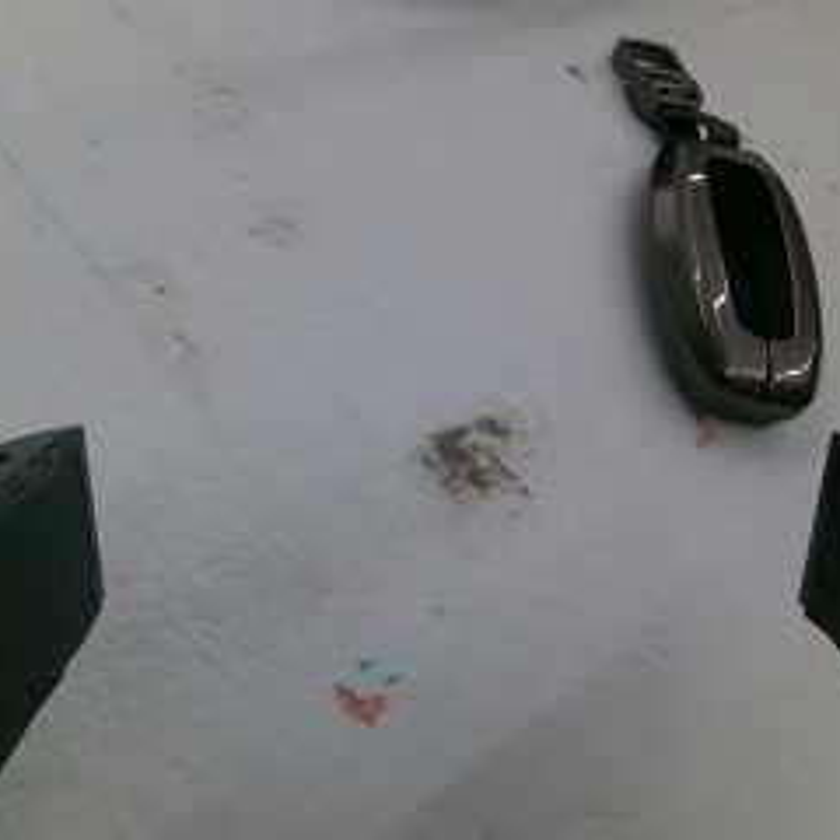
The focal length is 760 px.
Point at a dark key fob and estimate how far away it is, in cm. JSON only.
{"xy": [726, 236], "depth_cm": 18.6}
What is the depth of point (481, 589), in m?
0.140
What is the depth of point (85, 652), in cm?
12.2
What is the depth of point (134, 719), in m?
0.118
